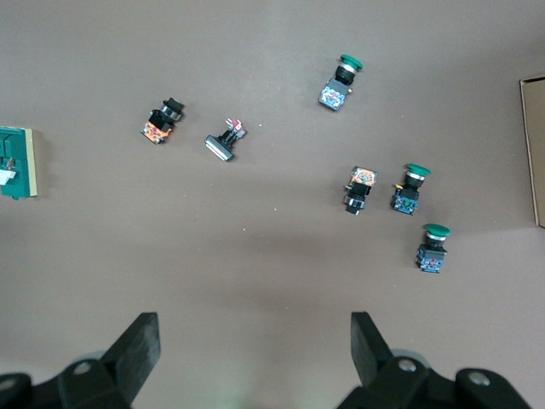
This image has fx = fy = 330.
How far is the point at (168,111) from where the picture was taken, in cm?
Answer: 53 centimeters
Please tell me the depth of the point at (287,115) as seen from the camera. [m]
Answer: 0.54 meters
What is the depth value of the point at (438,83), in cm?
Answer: 52 centimeters
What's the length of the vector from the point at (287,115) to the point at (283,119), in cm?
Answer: 1 centimeter
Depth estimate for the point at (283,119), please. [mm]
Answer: 545 millimeters
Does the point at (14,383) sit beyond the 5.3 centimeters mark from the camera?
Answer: Yep
